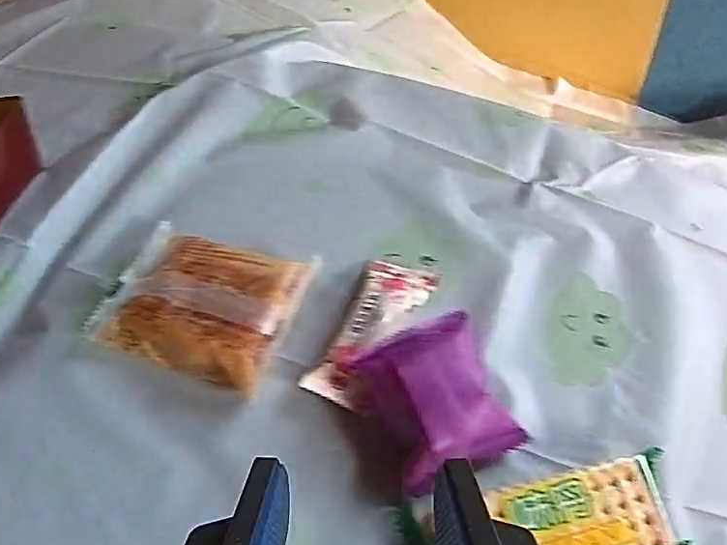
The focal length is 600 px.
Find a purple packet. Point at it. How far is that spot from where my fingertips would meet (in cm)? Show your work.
Where the fingertips would meet: pixel (364, 480), depth ≈ 12.9 cm
Purple packet: pixel (423, 381), depth ≈ 21.8 cm
Forward = object depth - fingertip depth = 21.8 - 12.9 = 8.9 cm
Right of the fingertips ≈ 2.3 cm
Down from the fingertips ≈ -1.3 cm
Straight-line distance = √(forward² + right² + down²) = √(8.9² + 2.3² + (-1.3)²) = 9.3 cm
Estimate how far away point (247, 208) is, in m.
0.31
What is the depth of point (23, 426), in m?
0.22
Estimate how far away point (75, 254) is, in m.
0.28
